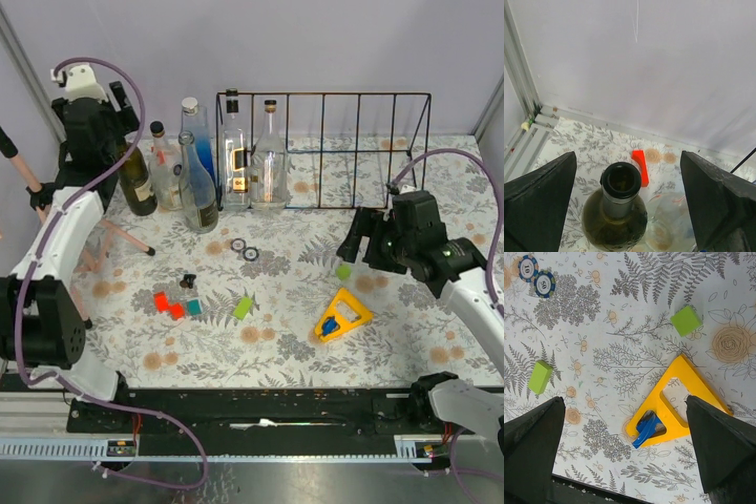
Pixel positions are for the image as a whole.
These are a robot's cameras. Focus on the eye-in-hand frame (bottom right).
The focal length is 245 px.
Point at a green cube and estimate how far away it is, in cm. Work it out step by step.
Pixel: (685, 319)
Edge pixels: (679, 310), (693, 331)
Apparent size = √((693 − 679)² + (331 − 310)²) = 25 px
True size ≈ 2.7 cm
Distance from the camera = focal length × true size / apparent size = 245 × 2.7 / 25 = 26.5 cm
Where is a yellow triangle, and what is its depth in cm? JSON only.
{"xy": [689, 385], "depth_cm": 28.8}
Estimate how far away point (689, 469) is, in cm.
32.2
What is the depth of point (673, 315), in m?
0.296
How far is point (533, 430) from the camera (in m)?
0.101
